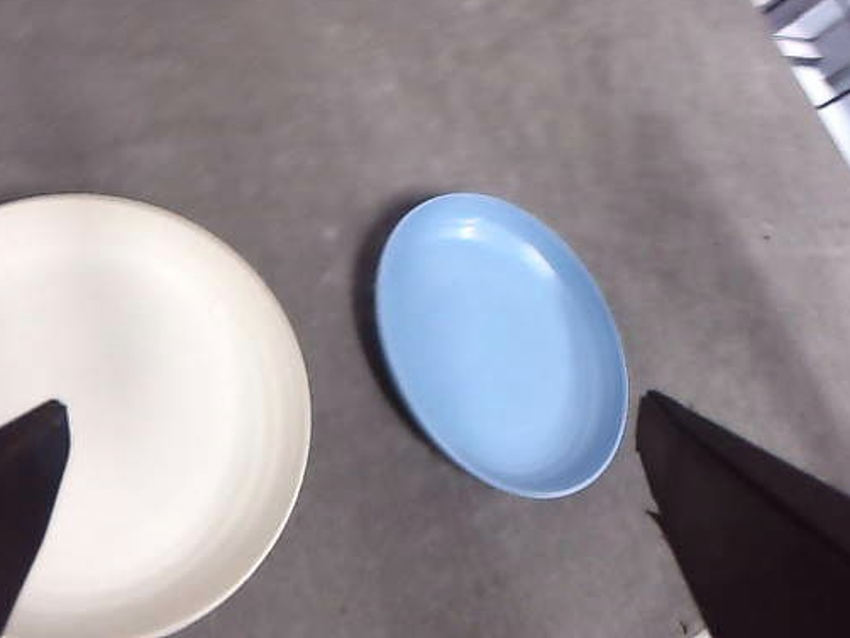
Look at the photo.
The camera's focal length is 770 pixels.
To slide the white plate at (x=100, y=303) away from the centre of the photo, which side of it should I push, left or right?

right

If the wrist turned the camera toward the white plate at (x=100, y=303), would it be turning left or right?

left

